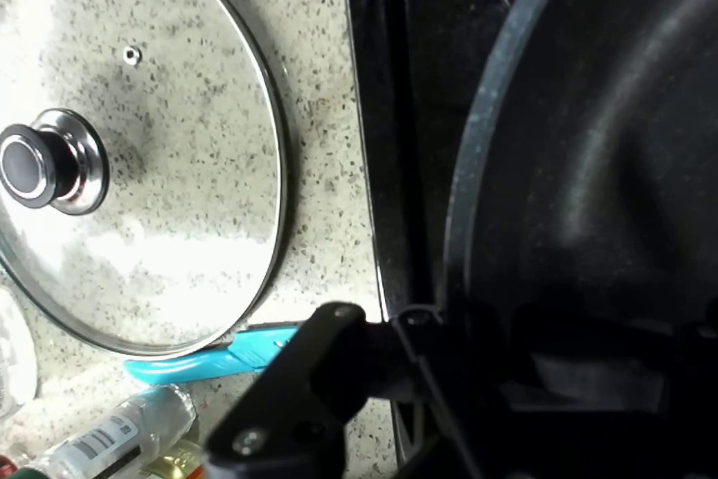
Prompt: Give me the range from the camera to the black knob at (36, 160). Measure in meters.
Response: 0.267 m

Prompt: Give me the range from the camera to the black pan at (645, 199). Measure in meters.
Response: 0.160 m

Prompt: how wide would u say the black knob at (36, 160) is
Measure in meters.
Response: 0.042 m

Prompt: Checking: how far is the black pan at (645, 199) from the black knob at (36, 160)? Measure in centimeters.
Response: 29.1 cm

